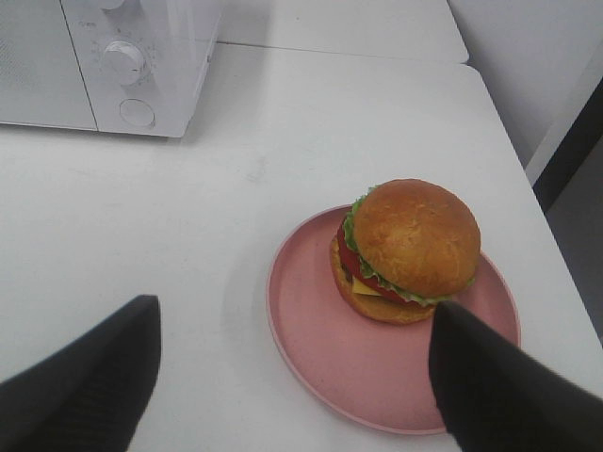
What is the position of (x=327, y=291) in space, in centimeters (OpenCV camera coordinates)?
(2.1, 6.8, 38.9)

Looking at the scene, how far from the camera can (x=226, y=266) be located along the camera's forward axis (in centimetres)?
41.3

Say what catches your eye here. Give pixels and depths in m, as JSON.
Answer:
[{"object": "tall round burger", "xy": [407, 250], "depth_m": 0.326}, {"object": "round pink plate", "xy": [320, 348], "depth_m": 0.355}]

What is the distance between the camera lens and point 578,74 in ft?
1.696

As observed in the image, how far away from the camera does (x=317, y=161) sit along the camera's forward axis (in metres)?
0.516

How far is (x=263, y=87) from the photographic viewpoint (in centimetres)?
60.6

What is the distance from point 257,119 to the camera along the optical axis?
0.561 metres

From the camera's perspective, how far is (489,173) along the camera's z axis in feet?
1.701

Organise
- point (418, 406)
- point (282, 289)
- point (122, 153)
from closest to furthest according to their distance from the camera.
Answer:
1. point (418, 406)
2. point (282, 289)
3. point (122, 153)

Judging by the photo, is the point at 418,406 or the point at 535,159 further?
the point at 535,159

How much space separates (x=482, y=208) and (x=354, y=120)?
18.4cm

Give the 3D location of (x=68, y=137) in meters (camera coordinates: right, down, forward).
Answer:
(-0.256, -0.079, 0.520)

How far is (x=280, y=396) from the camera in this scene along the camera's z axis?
338mm

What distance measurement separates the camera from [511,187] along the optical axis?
0.504 m

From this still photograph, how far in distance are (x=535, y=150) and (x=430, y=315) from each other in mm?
335

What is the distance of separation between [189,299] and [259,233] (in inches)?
3.57

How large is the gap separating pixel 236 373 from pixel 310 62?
448 millimetres

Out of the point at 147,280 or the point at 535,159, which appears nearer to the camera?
the point at 147,280
